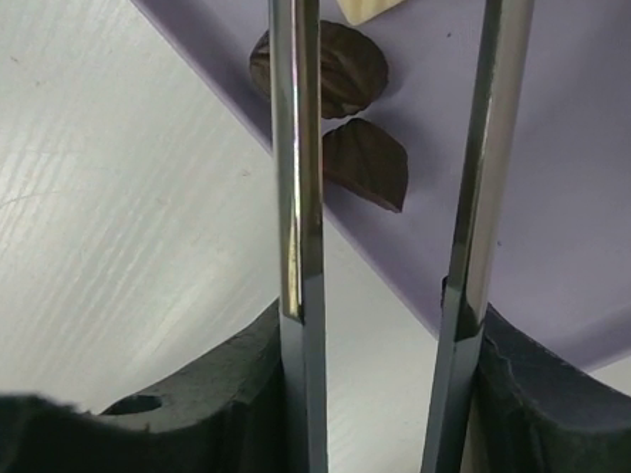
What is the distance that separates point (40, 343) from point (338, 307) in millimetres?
130

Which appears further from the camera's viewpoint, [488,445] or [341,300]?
[341,300]

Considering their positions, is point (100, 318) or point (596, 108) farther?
point (100, 318)

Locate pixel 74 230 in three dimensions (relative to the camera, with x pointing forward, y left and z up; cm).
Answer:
(22.7, 8.4, 0.2)

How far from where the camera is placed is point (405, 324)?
214mm

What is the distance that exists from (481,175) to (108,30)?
13.9 cm

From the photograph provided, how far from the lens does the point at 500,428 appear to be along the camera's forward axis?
2.82 inches

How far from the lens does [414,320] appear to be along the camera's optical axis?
212 millimetres

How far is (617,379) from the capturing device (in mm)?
205

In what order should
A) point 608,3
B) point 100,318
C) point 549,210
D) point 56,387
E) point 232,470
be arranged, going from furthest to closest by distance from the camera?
1. point 56,387
2. point 100,318
3. point 549,210
4. point 608,3
5. point 232,470

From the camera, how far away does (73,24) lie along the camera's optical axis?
0.602 ft

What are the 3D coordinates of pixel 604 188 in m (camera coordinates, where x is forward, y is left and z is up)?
(0.167, -0.083, 0.014)

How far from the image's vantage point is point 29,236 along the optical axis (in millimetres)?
234

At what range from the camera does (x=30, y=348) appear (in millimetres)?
269

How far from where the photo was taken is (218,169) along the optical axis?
0.199 meters

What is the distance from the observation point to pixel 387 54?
162 mm

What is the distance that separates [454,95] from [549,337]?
9.0 cm

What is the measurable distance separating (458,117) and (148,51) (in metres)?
0.091

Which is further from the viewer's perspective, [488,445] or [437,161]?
[437,161]

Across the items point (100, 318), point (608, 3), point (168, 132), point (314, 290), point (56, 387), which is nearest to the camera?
point (314, 290)

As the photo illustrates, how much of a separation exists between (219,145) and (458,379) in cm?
12.4

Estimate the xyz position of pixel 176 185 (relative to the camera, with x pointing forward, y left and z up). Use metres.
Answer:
(0.206, 0.044, 0.017)

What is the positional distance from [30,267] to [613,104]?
0.210 meters
